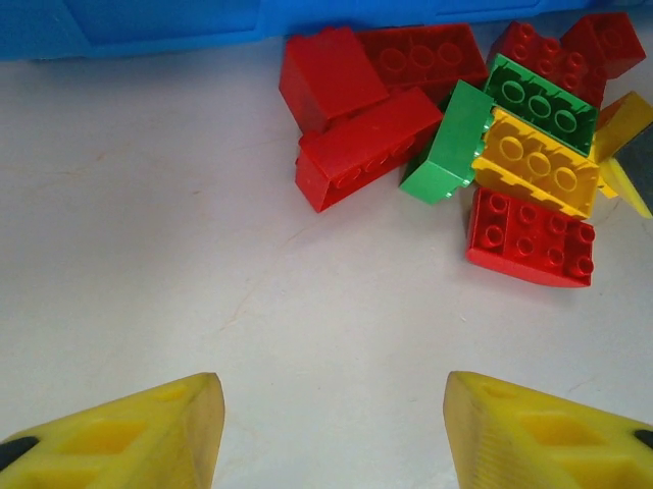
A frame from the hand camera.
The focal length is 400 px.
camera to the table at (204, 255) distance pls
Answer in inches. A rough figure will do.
~7 in
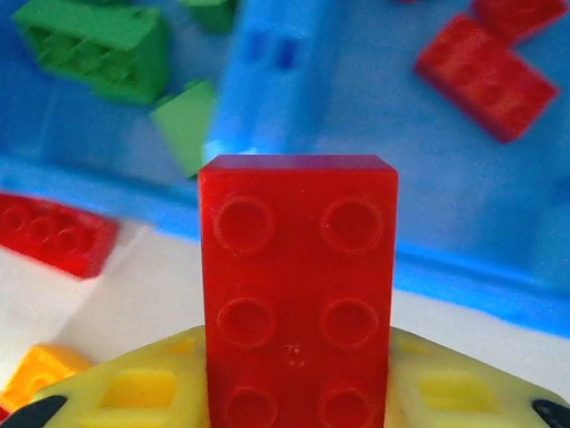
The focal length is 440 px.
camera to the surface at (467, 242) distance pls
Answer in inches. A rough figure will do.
~9 in
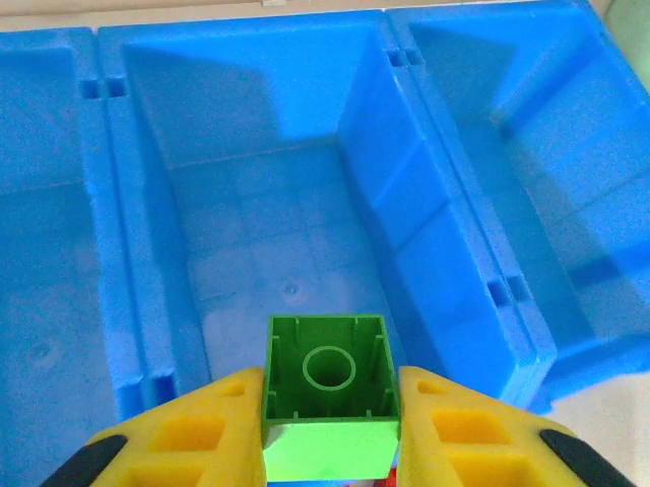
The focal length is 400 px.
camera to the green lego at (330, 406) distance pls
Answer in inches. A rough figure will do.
~4 in
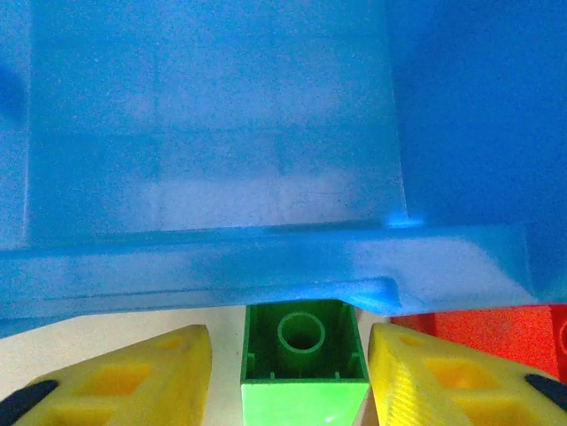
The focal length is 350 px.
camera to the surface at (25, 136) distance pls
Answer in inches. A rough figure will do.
~5 in
